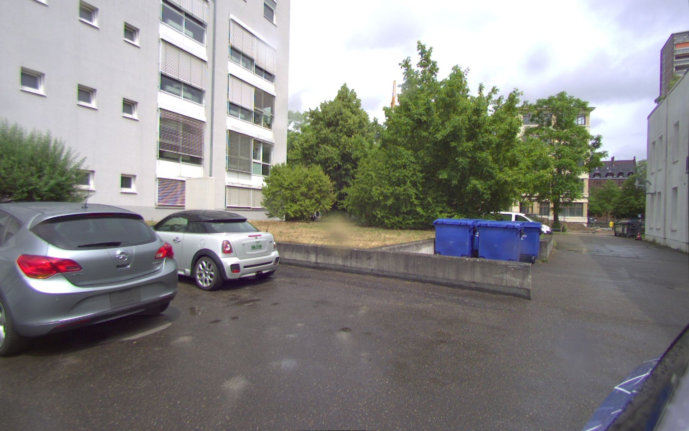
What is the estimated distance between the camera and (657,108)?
2420cm

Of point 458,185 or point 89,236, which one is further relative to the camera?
point 458,185

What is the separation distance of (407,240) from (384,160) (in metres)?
6.56

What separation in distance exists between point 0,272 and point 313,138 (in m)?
29.8

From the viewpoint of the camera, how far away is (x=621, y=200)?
68.7m

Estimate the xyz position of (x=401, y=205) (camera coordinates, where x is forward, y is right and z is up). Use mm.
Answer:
(15905, 2741, 250)

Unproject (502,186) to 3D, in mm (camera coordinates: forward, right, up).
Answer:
(15843, 7215, 1058)

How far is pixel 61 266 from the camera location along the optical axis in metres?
3.56

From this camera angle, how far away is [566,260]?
12.3m

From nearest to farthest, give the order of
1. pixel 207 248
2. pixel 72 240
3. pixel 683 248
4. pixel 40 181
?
pixel 72 240, pixel 207 248, pixel 40 181, pixel 683 248

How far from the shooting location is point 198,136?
1849 centimetres

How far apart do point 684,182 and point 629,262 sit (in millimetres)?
10682

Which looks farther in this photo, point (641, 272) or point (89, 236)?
point (641, 272)

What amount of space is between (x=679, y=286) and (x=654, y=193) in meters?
21.8

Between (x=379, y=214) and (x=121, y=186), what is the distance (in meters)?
11.1

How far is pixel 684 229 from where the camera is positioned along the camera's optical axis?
18.5 metres

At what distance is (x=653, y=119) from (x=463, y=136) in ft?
68.4

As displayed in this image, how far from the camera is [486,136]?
587 inches

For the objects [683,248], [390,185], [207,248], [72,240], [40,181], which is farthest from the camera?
[683,248]

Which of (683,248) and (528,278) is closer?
(528,278)

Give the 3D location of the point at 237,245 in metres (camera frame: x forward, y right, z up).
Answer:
(6.53, -1.89, -0.61)

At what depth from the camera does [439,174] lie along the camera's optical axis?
14.9 meters

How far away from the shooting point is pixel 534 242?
11.5 meters
